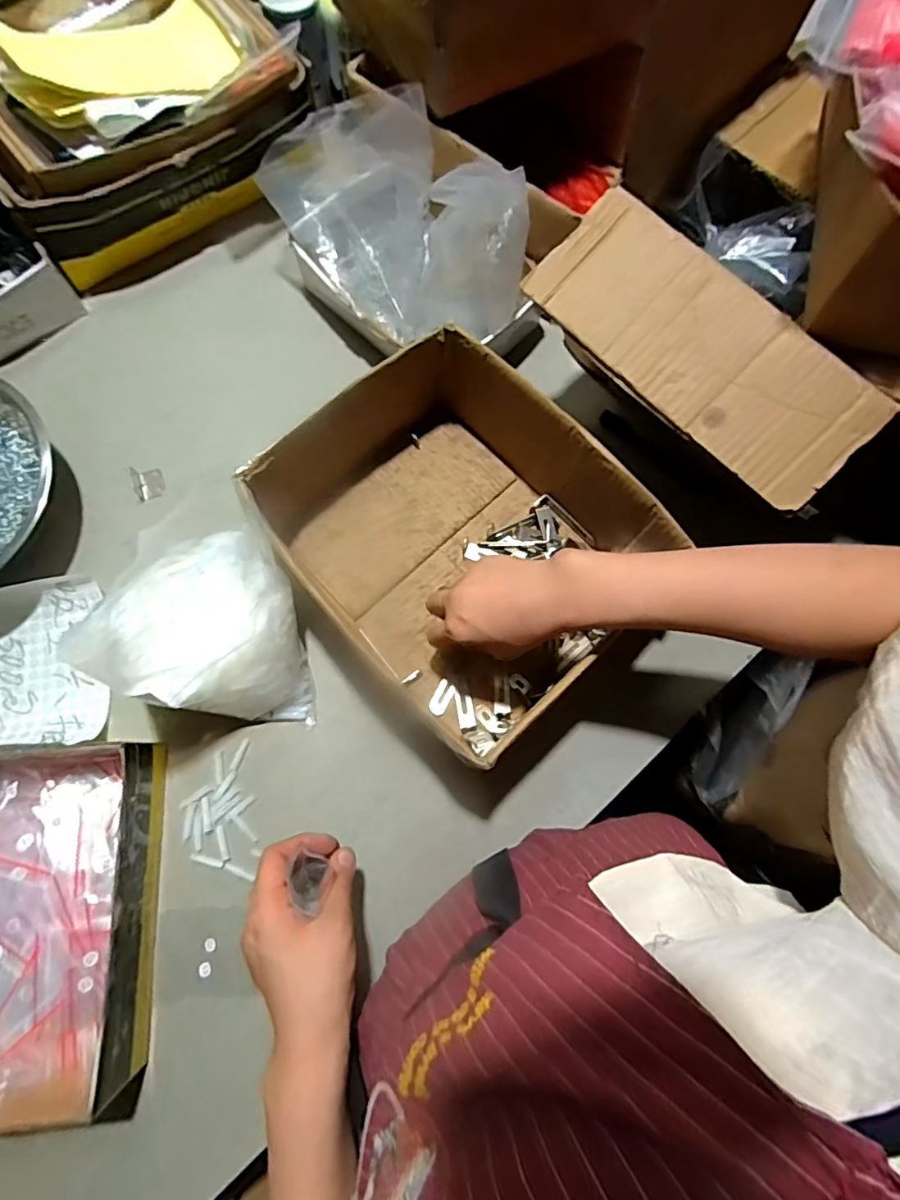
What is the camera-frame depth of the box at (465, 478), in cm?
50.6
